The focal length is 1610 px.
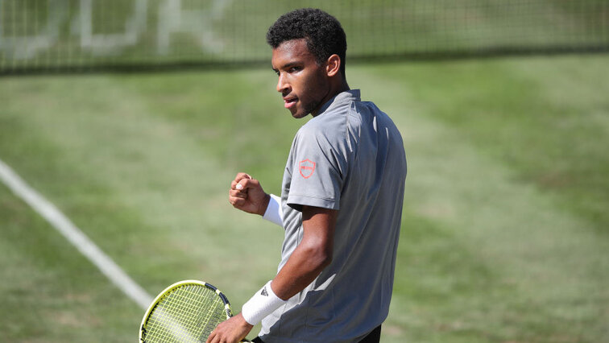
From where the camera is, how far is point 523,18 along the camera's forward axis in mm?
33156

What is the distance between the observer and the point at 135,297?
52.1 feet

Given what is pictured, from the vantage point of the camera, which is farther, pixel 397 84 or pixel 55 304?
pixel 397 84

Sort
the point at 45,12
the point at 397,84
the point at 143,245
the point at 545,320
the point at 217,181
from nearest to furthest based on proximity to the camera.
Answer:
1. the point at 545,320
2. the point at 143,245
3. the point at 217,181
4. the point at 397,84
5. the point at 45,12

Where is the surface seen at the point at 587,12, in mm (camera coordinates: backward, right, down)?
(-33437, 5882, -3305)

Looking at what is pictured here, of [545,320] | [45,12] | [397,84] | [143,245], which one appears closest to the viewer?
[545,320]

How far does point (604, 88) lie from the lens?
2689 cm

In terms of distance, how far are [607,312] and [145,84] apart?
13.5 metres

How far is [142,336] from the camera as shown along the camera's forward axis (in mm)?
8383

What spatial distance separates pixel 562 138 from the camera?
23.3m

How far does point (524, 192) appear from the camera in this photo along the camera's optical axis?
66.5ft

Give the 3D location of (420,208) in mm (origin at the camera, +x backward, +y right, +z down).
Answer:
(-19609, 1418, 456)

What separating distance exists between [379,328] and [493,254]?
31.9ft

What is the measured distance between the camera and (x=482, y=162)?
71.8ft

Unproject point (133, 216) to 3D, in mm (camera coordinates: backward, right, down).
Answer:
(-19203, -2042, 533)

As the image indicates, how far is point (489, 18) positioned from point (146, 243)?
52.9ft

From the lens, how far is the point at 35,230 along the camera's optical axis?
18.5 meters

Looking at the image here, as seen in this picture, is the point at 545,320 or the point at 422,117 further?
the point at 422,117

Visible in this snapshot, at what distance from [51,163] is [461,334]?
28.9ft

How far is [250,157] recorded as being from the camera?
22203mm

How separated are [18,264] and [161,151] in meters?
5.82

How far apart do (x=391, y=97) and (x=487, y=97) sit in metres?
1.55

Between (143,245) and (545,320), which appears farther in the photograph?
(143,245)
